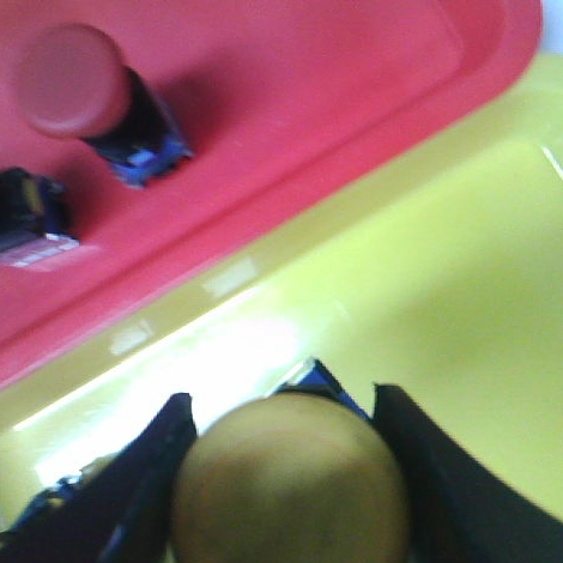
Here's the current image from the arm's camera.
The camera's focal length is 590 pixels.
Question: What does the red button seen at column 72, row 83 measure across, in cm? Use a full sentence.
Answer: The estimated width of the red button seen at column 72, row 83 is 3.6 centimeters.

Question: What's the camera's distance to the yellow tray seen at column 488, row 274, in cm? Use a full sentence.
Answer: The range from the camera to the yellow tray seen at column 488, row 274 is 24.1 centimeters.

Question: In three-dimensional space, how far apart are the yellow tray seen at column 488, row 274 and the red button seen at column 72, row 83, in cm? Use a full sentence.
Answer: The vector from the yellow tray seen at column 488, row 274 to the red button seen at column 72, row 83 has a length of 17.1 centimeters.

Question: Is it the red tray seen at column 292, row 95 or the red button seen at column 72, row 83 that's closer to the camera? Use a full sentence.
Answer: Between the red button seen at column 72, row 83 and the red tray seen at column 292, row 95, the nearer to the camera turns out to be the red button.

